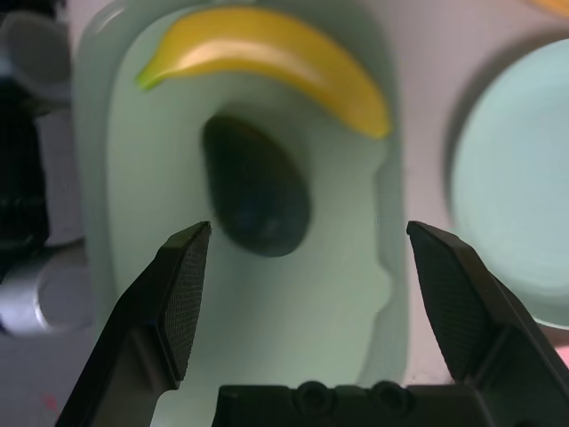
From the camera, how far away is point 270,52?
209 mm

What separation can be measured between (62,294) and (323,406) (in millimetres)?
418

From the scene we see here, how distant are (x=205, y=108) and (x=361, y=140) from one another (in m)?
0.106

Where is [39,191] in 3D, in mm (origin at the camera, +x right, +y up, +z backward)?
(-258, 23, -372)

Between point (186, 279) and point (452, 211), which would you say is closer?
point (186, 279)

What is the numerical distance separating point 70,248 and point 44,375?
25.67 inches

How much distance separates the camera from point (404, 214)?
0.789 feet

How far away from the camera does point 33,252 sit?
0.393 m

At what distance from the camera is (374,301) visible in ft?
0.798

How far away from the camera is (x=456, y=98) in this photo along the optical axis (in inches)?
9.34

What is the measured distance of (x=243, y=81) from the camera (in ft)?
0.756

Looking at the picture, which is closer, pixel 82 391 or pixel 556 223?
pixel 82 391

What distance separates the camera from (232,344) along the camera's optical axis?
24.3 cm

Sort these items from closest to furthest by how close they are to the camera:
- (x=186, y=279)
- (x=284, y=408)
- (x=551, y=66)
(x=284, y=408) < (x=186, y=279) < (x=551, y=66)

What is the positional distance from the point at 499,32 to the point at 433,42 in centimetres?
4.6

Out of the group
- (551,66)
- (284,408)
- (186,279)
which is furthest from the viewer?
(551,66)

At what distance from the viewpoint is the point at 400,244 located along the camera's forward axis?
242mm

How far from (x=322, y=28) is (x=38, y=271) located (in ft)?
1.238

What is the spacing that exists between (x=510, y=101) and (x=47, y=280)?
1.510 feet

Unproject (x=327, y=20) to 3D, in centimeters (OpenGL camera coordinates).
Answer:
(3.2, 12.7, -22.9)

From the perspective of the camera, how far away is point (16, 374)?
83.5 centimetres

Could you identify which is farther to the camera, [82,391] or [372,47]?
[372,47]

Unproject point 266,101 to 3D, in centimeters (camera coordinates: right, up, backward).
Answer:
(-0.9, 7.4, -23.2)
